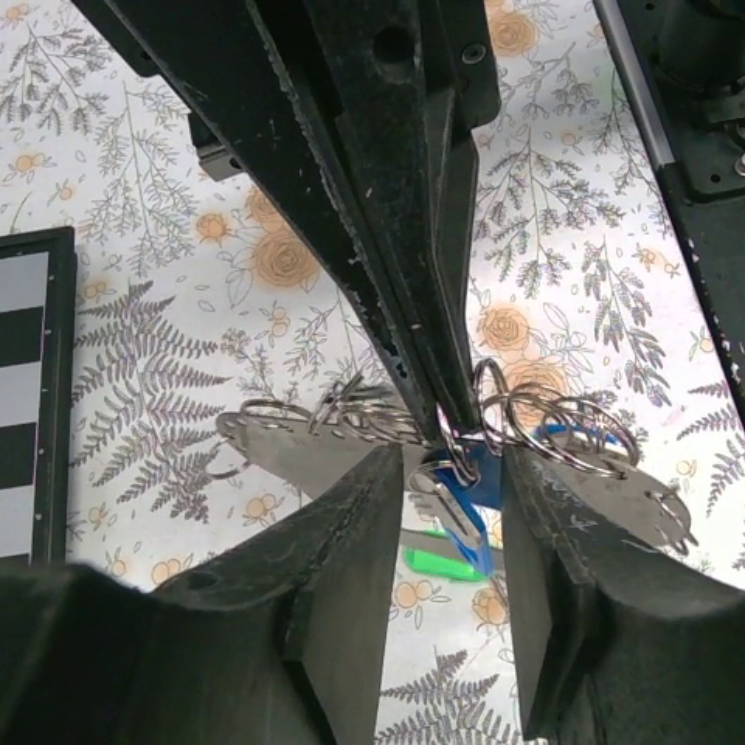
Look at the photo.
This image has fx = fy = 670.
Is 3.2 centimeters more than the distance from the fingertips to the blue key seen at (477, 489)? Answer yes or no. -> Yes
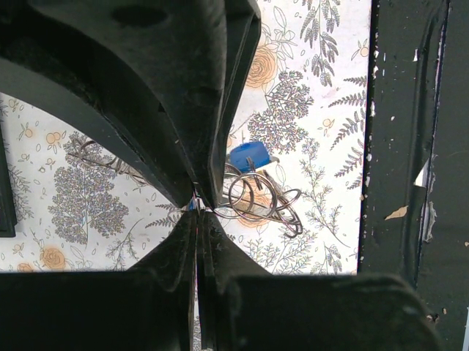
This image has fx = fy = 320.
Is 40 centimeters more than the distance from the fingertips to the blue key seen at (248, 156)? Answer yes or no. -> Yes
